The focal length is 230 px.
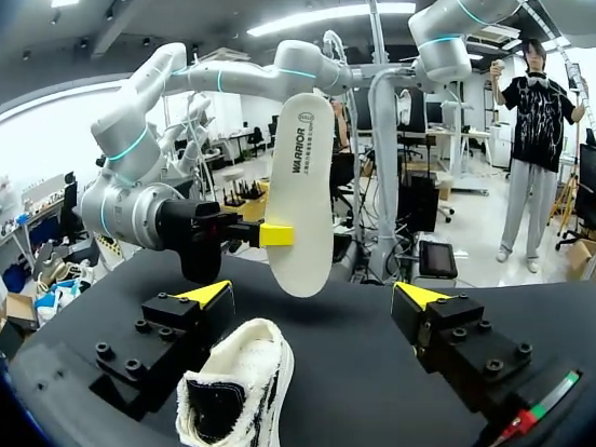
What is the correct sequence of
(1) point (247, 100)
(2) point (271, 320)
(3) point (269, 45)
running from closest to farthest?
1. (2) point (271, 320)
2. (3) point (269, 45)
3. (1) point (247, 100)

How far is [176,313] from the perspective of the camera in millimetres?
67

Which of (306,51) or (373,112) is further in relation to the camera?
(373,112)

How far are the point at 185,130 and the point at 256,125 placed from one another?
18.052 ft

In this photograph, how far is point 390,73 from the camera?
0.694 metres

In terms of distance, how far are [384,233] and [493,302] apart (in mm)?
874

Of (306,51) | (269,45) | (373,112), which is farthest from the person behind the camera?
(269,45)

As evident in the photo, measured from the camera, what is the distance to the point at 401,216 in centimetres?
141.1

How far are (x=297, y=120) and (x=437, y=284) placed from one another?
100.6cm

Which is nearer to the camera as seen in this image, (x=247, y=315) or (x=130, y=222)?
(x=130, y=222)

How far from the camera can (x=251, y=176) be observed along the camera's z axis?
14.635 feet

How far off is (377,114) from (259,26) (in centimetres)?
311.4

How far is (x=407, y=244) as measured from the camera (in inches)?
46.86

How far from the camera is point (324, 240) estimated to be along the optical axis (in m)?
0.267

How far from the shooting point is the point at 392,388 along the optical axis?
195mm

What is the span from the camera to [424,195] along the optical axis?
1278mm

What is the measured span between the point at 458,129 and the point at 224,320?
3.612 m

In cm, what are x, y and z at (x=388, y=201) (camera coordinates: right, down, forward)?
(42.1, -10.0, 100.8)

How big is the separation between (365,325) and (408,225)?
4.143 ft

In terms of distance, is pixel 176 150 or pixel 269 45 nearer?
pixel 176 150

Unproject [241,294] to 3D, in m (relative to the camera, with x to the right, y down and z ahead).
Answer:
(-0.101, 0.126, 0.384)

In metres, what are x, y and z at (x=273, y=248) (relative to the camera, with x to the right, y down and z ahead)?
(-0.030, 0.032, 0.283)

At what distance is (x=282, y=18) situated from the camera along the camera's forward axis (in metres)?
2.271
